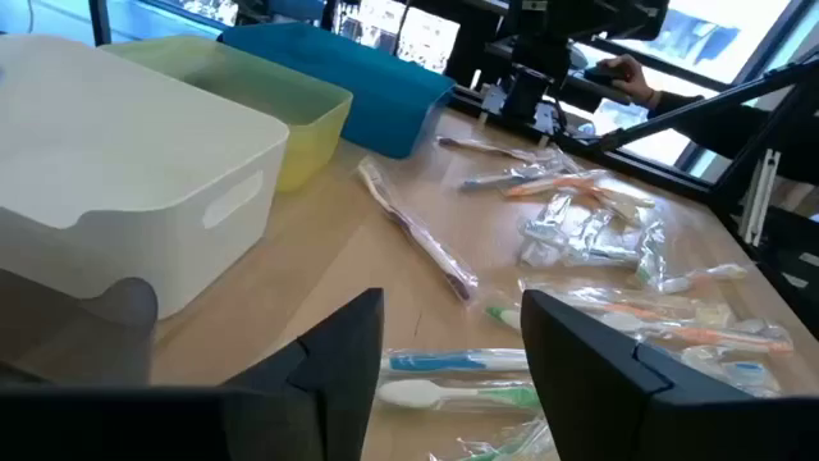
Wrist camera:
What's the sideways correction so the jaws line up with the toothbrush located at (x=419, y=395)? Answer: Best guess: 0.7 cm left.
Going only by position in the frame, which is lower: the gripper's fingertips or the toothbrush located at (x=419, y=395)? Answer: In the frame, the toothbrush located at (x=419, y=395) appears lower than the gripper's fingertips.
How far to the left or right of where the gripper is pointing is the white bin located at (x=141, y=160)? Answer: Approximately 22.7 cm left.
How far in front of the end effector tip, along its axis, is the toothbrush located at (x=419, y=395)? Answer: It's 8.2 cm.
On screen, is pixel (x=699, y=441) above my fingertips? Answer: No.
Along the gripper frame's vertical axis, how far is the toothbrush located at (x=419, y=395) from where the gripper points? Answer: It's 10.1 cm down.
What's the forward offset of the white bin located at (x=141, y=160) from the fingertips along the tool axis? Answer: Something like 22.9 cm.
